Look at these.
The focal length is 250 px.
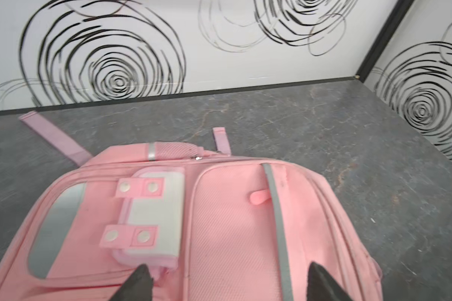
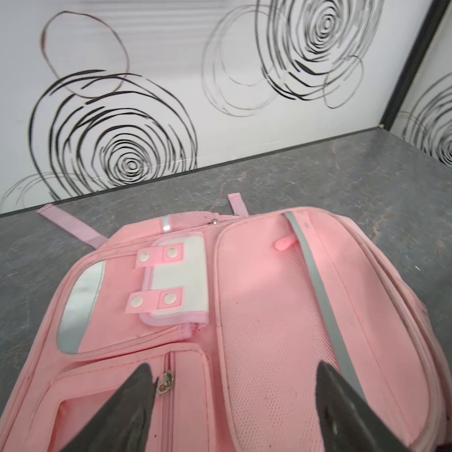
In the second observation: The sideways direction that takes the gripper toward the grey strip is right.
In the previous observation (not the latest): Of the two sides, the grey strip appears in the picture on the left.
